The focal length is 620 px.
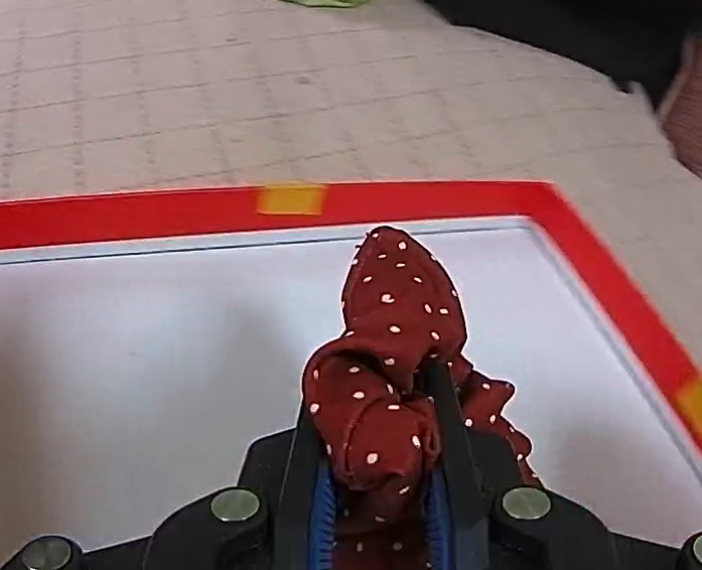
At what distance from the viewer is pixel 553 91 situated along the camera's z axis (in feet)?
1.343

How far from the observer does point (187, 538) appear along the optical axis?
0.073 metres

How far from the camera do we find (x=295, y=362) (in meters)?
0.214

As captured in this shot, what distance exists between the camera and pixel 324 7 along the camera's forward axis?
0.399 meters

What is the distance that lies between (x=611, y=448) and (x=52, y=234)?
0.744 ft

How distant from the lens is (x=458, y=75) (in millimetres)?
385

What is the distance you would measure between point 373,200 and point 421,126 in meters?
0.107

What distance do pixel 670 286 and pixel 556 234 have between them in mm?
88

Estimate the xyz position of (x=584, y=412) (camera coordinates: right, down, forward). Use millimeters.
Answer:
(92, 53, 232)

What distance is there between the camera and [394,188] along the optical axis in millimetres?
259

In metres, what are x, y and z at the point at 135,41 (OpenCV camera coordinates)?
(-0.128, -0.140, 0.328)

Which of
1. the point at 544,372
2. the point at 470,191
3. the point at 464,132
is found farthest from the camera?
the point at 464,132

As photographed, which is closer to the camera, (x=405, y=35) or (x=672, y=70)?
(x=405, y=35)

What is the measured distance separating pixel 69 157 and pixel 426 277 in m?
0.201

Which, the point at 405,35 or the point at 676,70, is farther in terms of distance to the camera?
the point at 676,70

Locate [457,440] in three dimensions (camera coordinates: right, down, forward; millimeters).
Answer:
(16, 24, 90)

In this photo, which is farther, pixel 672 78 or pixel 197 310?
pixel 672 78

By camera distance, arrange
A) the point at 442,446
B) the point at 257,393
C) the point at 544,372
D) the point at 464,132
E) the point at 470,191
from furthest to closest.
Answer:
1. the point at 464,132
2. the point at 470,191
3. the point at 544,372
4. the point at 257,393
5. the point at 442,446

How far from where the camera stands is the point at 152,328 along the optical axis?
0.207 metres

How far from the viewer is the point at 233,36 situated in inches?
13.89

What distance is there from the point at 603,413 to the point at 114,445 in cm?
18.4

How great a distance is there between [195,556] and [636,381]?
231mm

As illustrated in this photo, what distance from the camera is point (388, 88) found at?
14.11 inches
